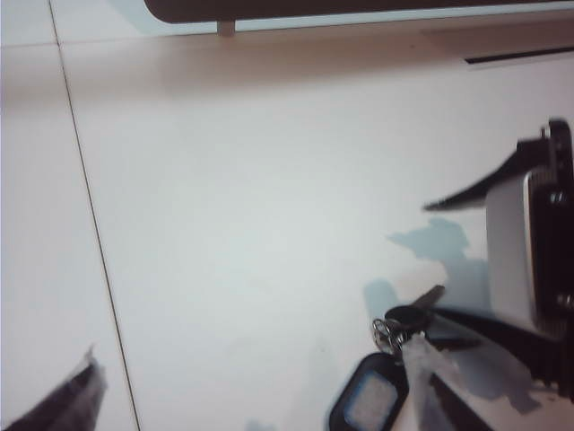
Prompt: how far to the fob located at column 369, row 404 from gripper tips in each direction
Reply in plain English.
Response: Using the gripper's own axes, the move from the fingertips to the fob located at column 369, row 404 is 0.054 meters to the right, 0.139 meters down and 0.096 meters forward.

